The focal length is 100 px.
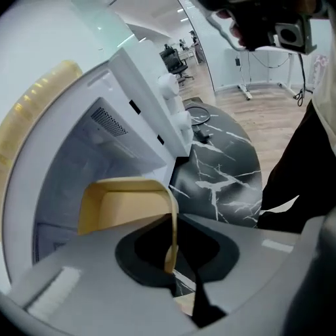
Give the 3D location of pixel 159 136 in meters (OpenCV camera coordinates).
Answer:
(-0.017, -0.064, 0.193)

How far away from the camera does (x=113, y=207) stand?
0.159m

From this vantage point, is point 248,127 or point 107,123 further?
point 248,127

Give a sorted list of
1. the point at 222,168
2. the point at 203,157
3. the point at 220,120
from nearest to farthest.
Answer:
the point at 222,168 < the point at 203,157 < the point at 220,120

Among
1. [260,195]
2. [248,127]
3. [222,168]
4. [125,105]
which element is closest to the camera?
[125,105]

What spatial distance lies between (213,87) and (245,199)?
2240 mm

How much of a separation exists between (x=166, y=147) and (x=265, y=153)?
3.649ft

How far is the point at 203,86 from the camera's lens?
1830mm

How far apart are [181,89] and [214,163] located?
289.7 centimetres

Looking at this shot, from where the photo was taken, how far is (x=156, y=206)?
0.464ft

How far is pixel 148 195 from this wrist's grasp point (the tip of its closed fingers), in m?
0.060

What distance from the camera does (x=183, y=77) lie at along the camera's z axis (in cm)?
243.1

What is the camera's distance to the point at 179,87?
7.593ft

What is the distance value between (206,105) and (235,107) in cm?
135.3

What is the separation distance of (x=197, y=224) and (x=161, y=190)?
2.98 inches

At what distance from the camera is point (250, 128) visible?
3.013 ft

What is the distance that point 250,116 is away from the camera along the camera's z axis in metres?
0.972

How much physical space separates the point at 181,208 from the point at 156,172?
4.17 inches

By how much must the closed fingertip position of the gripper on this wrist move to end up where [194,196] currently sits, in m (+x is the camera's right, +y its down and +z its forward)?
(0.044, 0.015, 0.109)

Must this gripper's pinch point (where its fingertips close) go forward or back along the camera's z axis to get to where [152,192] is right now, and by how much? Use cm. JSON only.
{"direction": "forward", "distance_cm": 3.8}

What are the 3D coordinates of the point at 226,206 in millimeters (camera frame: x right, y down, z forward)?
(118, 80, 177)

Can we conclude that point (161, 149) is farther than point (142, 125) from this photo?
Yes

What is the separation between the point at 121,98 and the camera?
0.362 feet

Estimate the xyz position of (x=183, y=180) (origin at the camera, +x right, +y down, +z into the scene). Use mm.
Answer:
(40, 33, 247)

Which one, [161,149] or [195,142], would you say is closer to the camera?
[161,149]

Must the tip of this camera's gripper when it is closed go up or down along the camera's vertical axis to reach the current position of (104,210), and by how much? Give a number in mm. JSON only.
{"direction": "down", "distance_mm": 28}

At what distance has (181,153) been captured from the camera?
0.240 metres
